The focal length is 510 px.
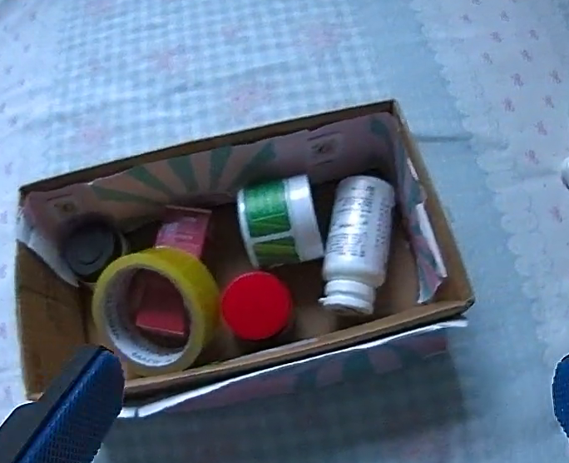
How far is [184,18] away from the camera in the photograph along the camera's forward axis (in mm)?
558

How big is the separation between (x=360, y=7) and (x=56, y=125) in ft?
1.200

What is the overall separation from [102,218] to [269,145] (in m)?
0.163

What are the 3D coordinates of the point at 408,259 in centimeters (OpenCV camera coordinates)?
(10.4, 2.4, 42.3)

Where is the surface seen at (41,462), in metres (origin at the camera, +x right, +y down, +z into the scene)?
(-0.045, 0.041, 0.078)

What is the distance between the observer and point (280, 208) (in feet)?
1.255

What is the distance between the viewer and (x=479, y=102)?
1.552 feet

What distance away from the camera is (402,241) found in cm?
42.9

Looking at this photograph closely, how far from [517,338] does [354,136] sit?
0.216 metres

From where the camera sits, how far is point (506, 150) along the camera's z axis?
0.453m

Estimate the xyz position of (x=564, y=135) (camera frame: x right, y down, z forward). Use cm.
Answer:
(27.9, -9.5, 45.2)

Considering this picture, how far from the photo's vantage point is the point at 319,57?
514mm

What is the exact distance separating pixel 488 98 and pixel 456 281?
243 millimetres

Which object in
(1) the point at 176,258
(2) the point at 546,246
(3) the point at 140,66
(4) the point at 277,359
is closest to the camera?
(4) the point at 277,359

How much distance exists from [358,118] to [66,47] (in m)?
0.407

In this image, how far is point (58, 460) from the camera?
0.084 metres

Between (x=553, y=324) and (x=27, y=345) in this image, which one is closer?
(x=27, y=345)

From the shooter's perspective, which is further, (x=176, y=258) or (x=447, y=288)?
(x=176, y=258)

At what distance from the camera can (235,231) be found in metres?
0.451

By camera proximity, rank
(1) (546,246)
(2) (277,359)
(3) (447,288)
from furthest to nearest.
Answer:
(1) (546,246) > (3) (447,288) > (2) (277,359)

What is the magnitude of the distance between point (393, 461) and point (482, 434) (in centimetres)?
7.5

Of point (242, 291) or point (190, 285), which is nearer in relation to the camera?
point (190, 285)

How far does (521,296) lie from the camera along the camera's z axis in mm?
403
